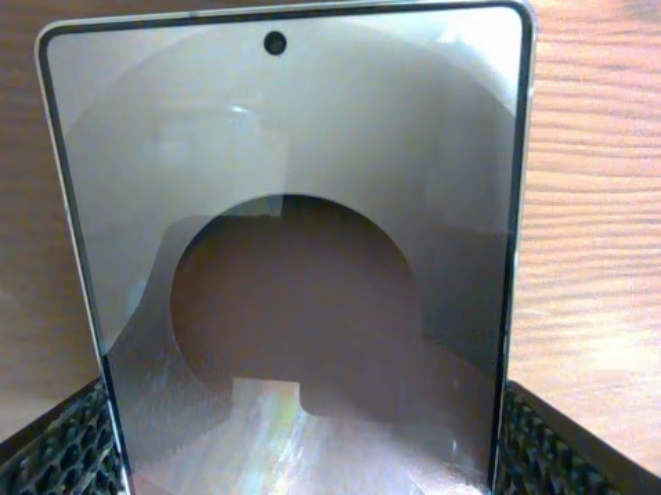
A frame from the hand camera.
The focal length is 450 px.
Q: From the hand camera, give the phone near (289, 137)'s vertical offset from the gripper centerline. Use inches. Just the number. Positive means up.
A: +2.2
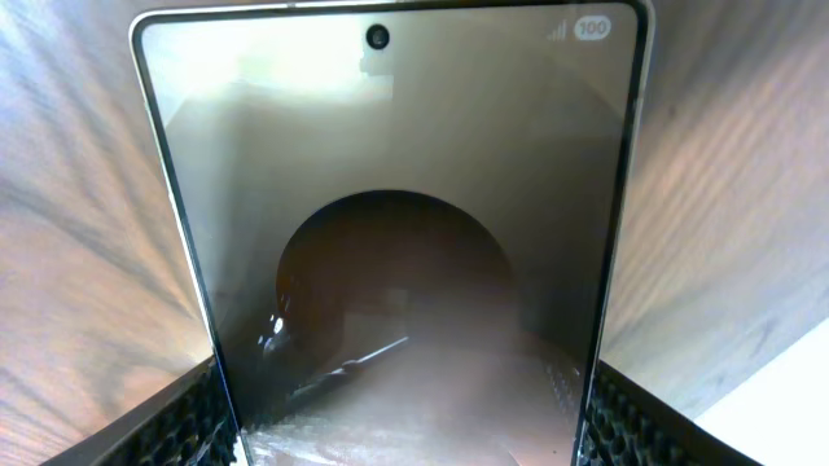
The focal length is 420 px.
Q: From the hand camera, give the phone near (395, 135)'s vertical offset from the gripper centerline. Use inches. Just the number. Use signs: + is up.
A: +2.2
